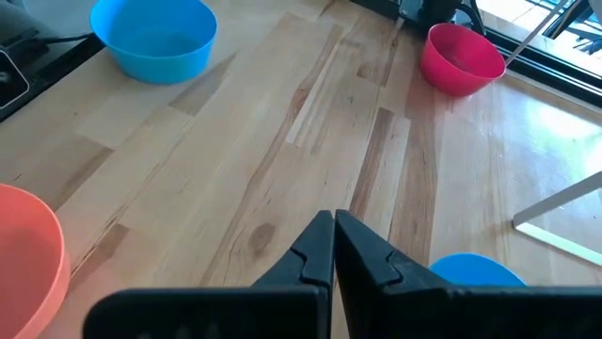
**I want to know how far the spot at pixel column 305, row 290 is from the camera. [inches] Answer in JSON.**
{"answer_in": 1.5}

**please estimate depth for the spot at pixel column 556, row 250
[inches] Answer in JSON.**
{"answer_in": 13.3}

**From the camera's point of view, is the spot at pixel column 536, row 46 or the spot at pixel column 461, row 189 farther away? Answer in JSON.**
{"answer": "spot at pixel column 536, row 46"}

**Find the distance between the spot at pixel column 419, row 259 and the camera. [inches] Answer in JSON.**
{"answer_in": 11.6}

